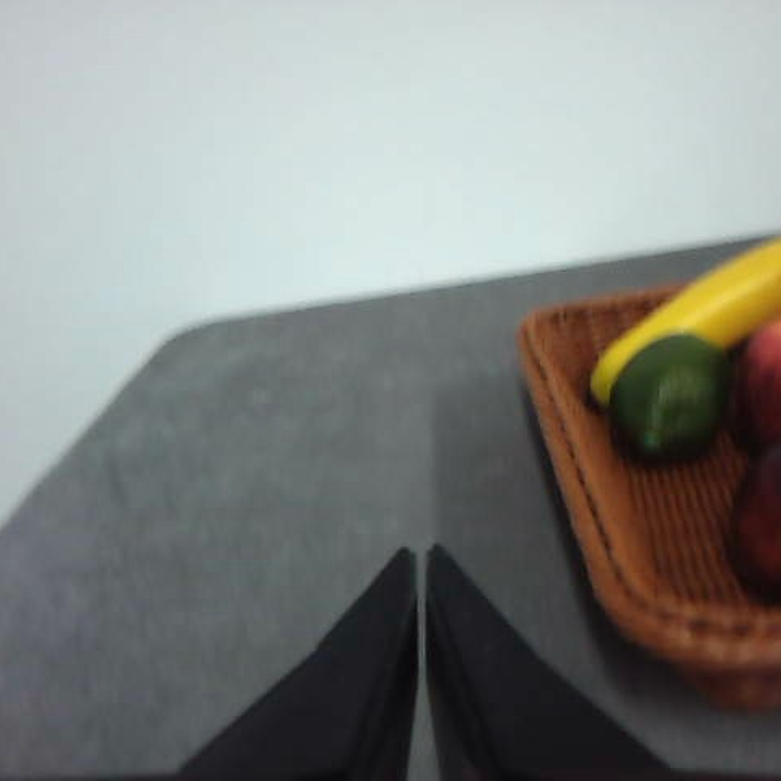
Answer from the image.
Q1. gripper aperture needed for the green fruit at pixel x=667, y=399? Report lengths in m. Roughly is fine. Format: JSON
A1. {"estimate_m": 0.05}

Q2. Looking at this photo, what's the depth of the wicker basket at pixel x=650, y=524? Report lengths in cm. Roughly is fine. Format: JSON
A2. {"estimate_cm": 34}

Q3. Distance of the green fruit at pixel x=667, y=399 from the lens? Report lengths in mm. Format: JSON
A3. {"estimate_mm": 352}

